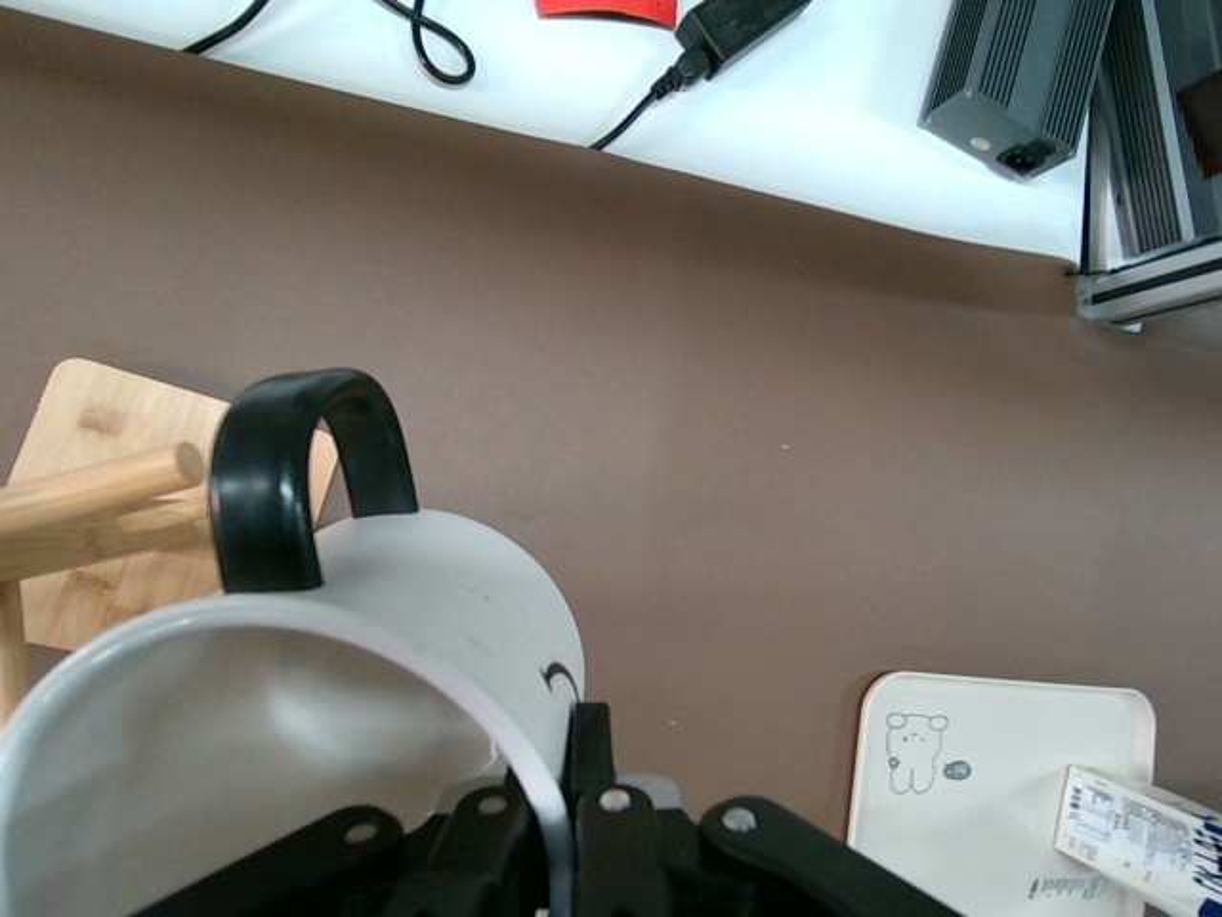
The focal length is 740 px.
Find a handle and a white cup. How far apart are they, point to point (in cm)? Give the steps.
Handle: at (260, 453), depth ~ 11.2 cm
White cup: at (270, 705), depth ~ 17.6 cm
Difference across the image ~ 6.6 cm
Depth difference = 17.6 - 11.2 = 6.4 cm
Straight-line distance = sqrt(difference across the image**2 + depth difference**2) = sqrt(6.6**2 + 6.4**2) = 9.2 cm
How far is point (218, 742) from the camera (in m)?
0.160
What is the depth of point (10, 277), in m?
0.423
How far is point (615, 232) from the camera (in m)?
0.533
